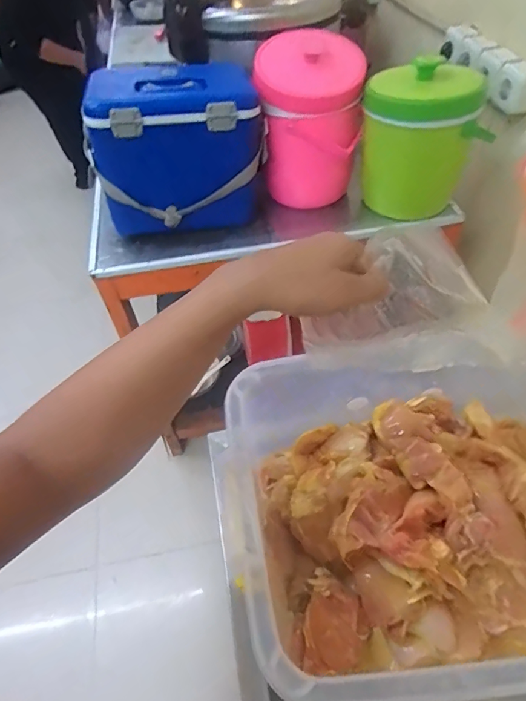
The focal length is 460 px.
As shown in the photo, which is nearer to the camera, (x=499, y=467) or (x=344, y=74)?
(x=499, y=467)

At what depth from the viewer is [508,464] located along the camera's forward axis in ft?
1.568

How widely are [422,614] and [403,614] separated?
2.2 centimetres

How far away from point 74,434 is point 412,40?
1.427 m

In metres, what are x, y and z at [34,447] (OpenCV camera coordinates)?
(-0.168, 0.071, 0.336)

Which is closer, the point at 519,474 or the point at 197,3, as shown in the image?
the point at 519,474

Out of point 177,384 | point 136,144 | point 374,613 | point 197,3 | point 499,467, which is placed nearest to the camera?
point 177,384

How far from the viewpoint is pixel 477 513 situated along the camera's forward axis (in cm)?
43.7

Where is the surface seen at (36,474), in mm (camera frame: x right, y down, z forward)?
(-165, 89, 333)

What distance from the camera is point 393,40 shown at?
1317 millimetres

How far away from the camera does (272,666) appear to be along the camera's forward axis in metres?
0.323

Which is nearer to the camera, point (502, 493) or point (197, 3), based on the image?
point (502, 493)

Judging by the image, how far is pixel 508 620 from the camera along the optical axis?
17.60 inches

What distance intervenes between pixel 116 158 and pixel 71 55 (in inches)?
61.37

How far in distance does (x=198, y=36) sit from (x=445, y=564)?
1108 millimetres

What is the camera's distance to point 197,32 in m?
0.996

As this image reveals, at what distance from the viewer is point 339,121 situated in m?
0.900

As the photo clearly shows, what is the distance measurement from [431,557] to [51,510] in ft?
1.074

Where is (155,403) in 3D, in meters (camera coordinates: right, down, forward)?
(-0.084, 0.041, 0.360)

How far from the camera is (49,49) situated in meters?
1.851

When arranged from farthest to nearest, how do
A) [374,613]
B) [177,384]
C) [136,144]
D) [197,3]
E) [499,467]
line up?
1. [197,3]
2. [136,144]
3. [499,467]
4. [374,613]
5. [177,384]

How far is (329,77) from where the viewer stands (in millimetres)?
849

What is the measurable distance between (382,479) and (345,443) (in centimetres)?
7.3
